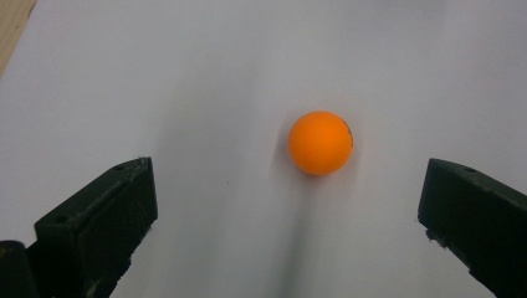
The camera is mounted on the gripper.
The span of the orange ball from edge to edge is 3.8 centimeters.
